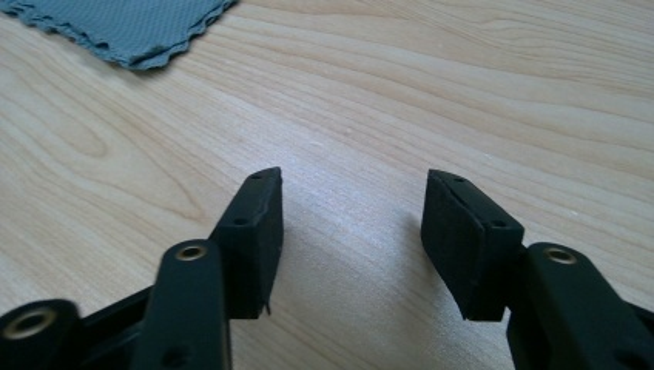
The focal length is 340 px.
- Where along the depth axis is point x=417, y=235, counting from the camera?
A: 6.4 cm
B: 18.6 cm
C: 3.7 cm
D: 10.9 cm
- D: 10.9 cm
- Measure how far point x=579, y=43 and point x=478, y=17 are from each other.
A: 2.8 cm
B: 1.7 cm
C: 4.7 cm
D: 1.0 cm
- C: 4.7 cm
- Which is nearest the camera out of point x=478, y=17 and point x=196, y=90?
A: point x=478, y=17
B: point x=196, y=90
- B: point x=196, y=90
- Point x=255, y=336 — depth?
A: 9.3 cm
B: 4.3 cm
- A: 9.3 cm
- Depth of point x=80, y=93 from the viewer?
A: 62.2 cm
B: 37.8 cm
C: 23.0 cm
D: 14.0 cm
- D: 14.0 cm
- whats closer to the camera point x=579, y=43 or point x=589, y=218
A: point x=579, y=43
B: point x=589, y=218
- B: point x=589, y=218
